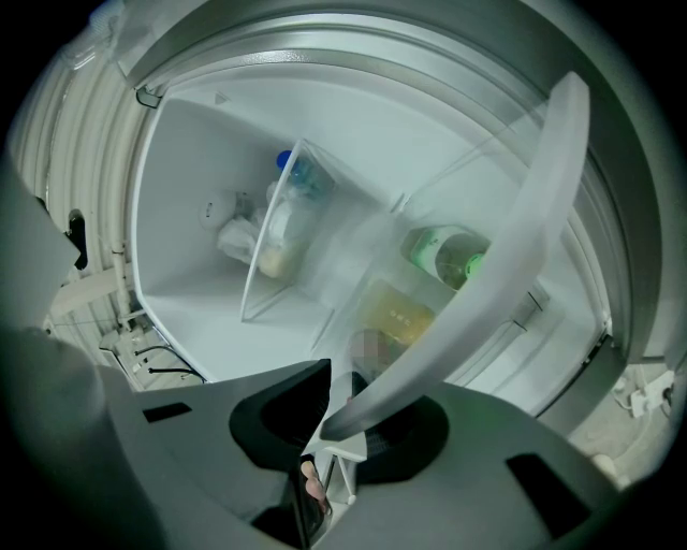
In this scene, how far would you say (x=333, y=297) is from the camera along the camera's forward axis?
23.46 inches

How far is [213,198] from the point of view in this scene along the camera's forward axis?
12.39 inches

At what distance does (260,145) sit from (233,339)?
19.18 inches

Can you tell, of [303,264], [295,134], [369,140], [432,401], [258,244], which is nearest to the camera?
[432,401]

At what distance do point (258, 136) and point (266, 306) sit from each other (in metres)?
0.438

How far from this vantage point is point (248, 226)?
0.387m

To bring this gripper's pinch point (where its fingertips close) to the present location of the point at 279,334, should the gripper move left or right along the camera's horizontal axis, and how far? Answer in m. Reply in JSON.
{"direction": "left", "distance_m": 0.156}

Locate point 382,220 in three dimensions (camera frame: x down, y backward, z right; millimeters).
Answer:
(-176, -491, 126)

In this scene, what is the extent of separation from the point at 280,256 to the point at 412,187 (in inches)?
13.54

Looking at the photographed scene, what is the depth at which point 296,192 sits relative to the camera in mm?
326

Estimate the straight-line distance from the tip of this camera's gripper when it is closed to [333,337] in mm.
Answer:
386

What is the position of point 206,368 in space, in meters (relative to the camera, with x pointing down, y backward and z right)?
(0.171, -0.222, -0.251)

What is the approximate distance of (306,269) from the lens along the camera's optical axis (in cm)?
59.0

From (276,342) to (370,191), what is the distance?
0.444m

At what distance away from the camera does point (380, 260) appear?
0.514m

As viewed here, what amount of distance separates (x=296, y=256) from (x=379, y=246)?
0.882ft

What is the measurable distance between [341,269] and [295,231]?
0.218m

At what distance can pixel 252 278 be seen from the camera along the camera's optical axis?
319 mm

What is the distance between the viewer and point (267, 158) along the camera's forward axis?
0.402 meters

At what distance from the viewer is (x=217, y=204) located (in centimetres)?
33.4

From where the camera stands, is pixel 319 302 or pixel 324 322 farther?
pixel 319 302

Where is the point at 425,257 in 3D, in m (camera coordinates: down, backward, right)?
(-0.031, -0.246, 0.134)

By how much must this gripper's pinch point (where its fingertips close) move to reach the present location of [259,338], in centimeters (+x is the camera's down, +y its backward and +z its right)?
(9.6, -24.0, -19.2)

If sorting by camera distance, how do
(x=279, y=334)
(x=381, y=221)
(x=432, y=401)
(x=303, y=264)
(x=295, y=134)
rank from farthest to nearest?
(x=303, y=264) > (x=381, y=221) > (x=279, y=334) > (x=295, y=134) > (x=432, y=401)

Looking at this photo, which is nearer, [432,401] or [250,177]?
[432,401]

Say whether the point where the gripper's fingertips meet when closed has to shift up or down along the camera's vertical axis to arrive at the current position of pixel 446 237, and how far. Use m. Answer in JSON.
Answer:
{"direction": "up", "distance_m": 0.109}

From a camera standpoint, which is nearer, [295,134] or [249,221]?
[295,134]
